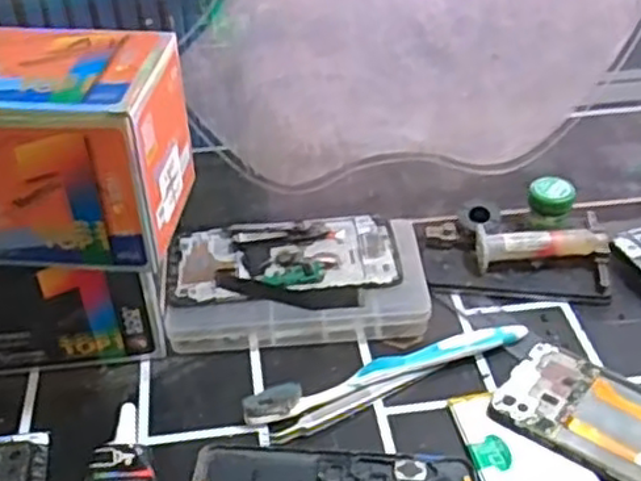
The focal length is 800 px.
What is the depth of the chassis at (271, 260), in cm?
54.4
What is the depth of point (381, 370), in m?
0.485
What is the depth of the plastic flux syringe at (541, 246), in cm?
55.6
